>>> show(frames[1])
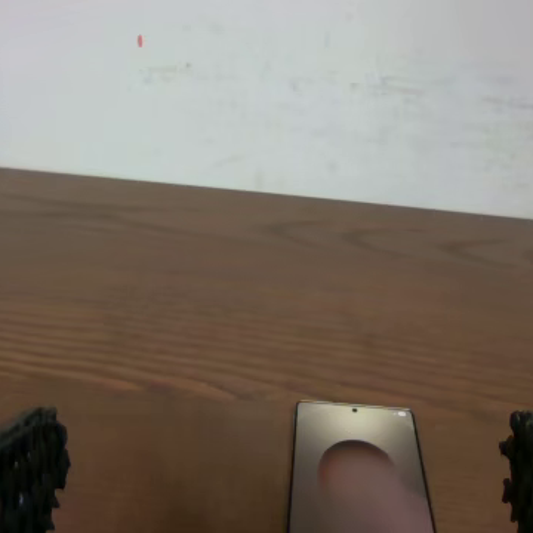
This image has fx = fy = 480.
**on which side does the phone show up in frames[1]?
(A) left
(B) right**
(B)

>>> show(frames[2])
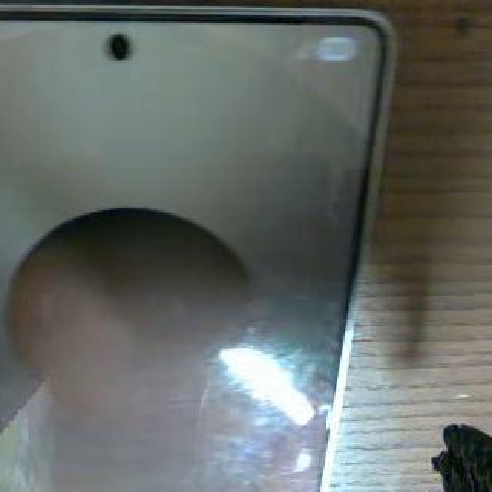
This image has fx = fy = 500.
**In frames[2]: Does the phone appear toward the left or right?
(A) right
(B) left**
(B)

